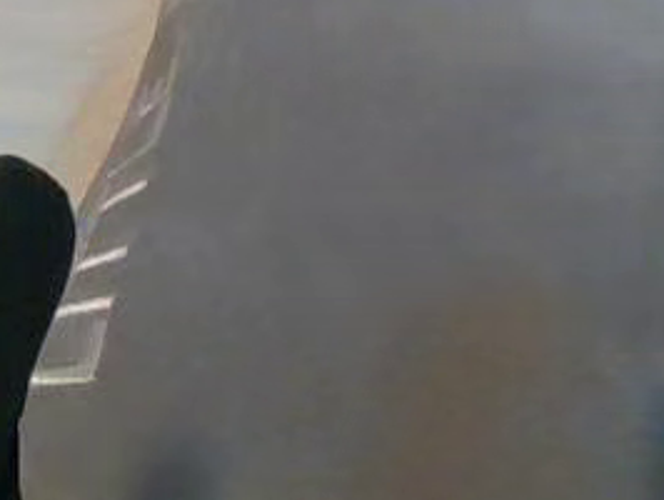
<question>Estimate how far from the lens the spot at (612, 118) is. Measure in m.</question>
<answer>0.156 metres</answer>
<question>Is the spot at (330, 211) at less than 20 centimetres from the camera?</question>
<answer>yep</answer>
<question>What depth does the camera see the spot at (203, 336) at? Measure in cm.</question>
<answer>17.3 centimetres</answer>
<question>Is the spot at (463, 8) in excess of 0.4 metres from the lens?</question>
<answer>nope</answer>
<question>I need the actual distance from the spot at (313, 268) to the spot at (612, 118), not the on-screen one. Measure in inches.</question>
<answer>2.1 inches</answer>
